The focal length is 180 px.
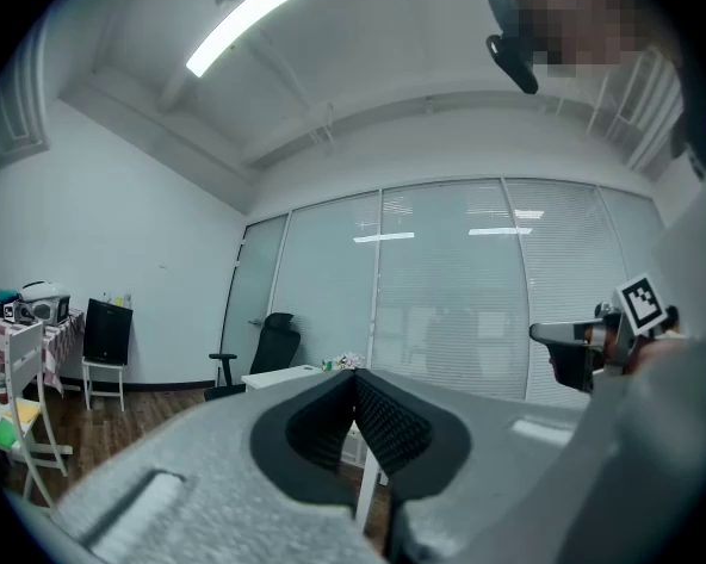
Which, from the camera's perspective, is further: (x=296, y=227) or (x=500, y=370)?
(x=296, y=227)

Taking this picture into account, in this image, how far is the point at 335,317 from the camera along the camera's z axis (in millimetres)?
1463

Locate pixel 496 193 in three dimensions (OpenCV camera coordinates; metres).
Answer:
(1.184, -0.736, 1.170)

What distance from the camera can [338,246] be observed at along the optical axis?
1.631 metres

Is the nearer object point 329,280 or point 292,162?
point 329,280

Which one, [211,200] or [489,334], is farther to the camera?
[211,200]

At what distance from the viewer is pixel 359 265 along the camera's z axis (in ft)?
4.905

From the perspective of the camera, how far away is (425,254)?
4.260ft

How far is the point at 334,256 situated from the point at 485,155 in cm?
174.4

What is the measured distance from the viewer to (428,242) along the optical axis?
1310mm

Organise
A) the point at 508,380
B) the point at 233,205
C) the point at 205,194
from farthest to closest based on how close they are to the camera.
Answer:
1. the point at 233,205
2. the point at 205,194
3. the point at 508,380

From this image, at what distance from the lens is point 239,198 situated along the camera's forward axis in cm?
233.4

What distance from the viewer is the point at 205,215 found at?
1827mm

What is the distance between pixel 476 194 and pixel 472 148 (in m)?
0.598

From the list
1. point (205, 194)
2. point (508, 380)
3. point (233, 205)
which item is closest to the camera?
point (508, 380)

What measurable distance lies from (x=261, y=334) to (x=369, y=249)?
50.12 inches

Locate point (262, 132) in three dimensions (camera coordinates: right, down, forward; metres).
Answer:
(-1.258, -2.093, 1.949)

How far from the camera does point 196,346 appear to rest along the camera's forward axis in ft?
5.637

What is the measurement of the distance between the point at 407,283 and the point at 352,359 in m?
0.668

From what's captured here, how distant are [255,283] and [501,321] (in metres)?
2.351

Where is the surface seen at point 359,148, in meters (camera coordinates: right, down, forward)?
(0.076, -1.591, 1.862)

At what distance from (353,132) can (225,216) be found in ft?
6.706

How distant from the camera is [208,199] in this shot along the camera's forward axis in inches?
72.11
